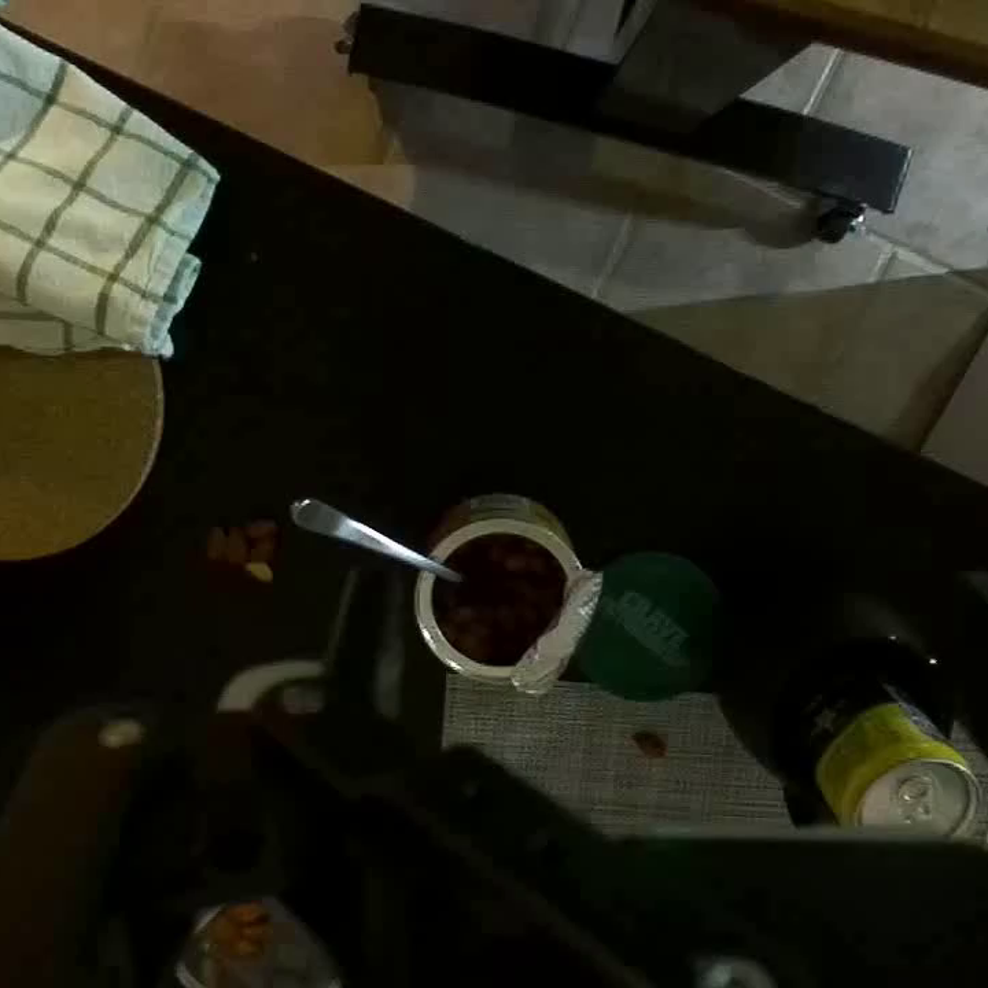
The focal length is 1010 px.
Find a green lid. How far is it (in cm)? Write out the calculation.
Location: (644, 653)
Edge pixels: (629, 699), (677, 557)
Apparent span = sqrt((677 - 629)^2 + (699 - 557)^2) = 150 px
True span: about 8.6 cm
Distance = focal length * true span / apparent span = 1010 * 8.6 / 150 = 57.9 cm
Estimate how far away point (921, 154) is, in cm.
120.7
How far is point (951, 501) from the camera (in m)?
0.552
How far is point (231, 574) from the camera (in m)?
0.560
